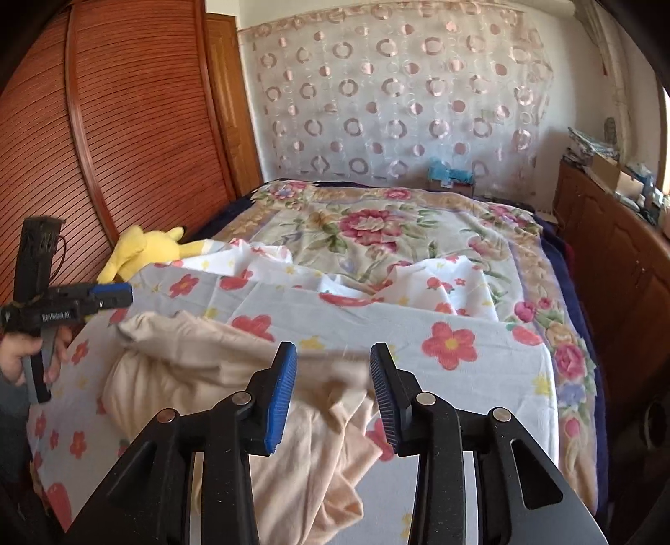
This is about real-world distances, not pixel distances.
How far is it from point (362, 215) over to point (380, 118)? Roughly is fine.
approximately 1.02 m
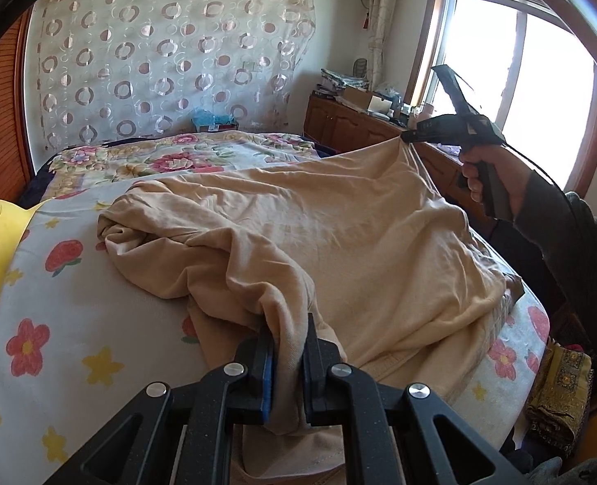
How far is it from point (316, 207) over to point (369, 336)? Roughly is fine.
approximately 0.17 m
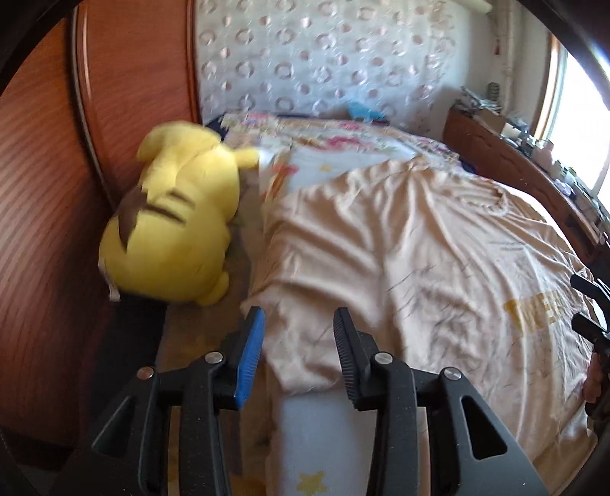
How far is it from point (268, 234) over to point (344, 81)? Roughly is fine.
approximately 1.92 m
